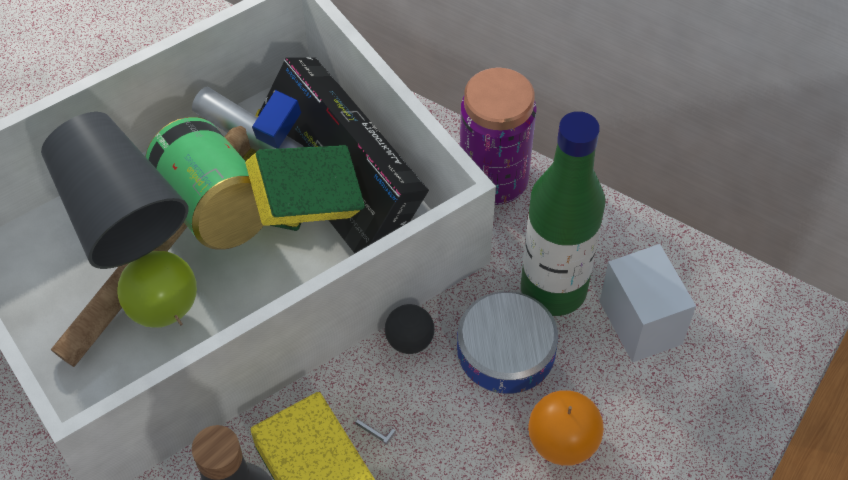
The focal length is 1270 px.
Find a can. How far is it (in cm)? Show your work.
Pixel: (207, 181)
Endpoints: (173, 121), (244, 242)
Apparent size = √((244 − 173)² + (242 − 121)²) = 140 px
True size ≈ 12.7 cm
Distance = focal length × true size ÷ apparent size = 1270 × 12.7 ÷ 140 = 115.2 cm
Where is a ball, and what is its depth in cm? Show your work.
Pixel: (409, 329)
Endpoints: (409, 304), (409, 353)
Apparent size = 353 − 304 = 49 px
True size ≈ 4.1 cm
Distance = focal length × true size ÷ apparent size = 1270 × 4.1 ÷ 49 = 106.3 cm
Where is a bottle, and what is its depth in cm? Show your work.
Pixel: (565, 220)
Endpoints: (529, 208), (602, 218)
Apparent size = √((602 − 529)² + (218 − 208)²) = 74 px
True size ≈ 5.9 cm
Distance = focal length × true size ÷ apparent size = 1270 × 5.9 ÷ 74 = 101.3 cm
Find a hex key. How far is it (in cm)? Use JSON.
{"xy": [376, 433], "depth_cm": 105.6}
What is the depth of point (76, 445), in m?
0.95
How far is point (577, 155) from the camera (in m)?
0.95
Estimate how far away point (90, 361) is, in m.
1.10
